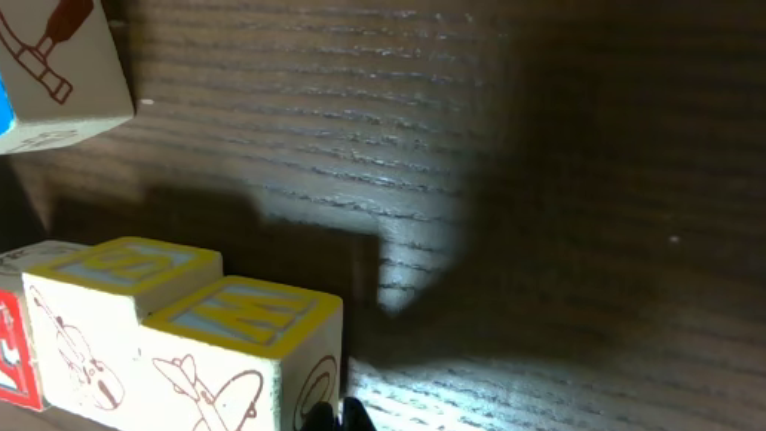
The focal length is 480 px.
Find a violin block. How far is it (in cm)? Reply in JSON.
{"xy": [95, 290], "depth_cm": 8.9}
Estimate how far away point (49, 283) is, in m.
0.093
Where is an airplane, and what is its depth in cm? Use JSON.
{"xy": [227, 407], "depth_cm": 8.3}
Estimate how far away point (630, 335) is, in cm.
8.4
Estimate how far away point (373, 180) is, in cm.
9.4
